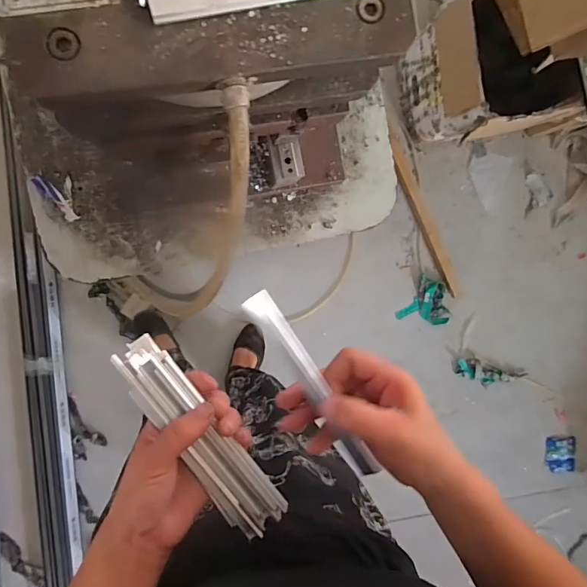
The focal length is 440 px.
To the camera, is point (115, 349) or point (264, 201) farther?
point (115, 349)

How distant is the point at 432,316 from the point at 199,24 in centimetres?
139.5

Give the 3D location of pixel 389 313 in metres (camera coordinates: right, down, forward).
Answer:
(0.317, 0.067, 1.497)

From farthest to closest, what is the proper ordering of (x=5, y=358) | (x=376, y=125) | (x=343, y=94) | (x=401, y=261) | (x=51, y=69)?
(x=401, y=261)
(x=5, y=358)
(x=376, y=125)
(x=343, y=94)
(x=51, y=69)

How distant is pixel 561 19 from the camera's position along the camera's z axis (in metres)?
0.863

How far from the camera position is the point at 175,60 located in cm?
23.3

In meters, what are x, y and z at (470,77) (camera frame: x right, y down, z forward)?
(0.453, -0.556, 1.152)

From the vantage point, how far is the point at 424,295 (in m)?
1.514

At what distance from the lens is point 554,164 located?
158.7 centimetres

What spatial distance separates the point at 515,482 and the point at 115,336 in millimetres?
1469

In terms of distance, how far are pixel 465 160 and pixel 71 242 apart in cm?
139.0

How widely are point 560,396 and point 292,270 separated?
1062 mm

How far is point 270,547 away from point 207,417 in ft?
0.525

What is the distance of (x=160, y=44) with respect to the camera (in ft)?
0.756

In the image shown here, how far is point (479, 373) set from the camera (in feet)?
5.150

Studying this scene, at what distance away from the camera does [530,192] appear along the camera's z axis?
61.83 inches

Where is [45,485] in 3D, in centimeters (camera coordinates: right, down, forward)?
(-72.4, 55.9, 126.5)

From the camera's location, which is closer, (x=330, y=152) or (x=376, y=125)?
(x=330, y=152)

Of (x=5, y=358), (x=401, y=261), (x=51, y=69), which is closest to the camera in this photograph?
(x=51, y=69)

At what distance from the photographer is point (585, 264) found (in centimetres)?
163.9

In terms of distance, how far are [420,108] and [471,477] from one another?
1.294 m

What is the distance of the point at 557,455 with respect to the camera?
1.636 metres

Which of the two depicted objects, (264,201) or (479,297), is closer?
(264,201)
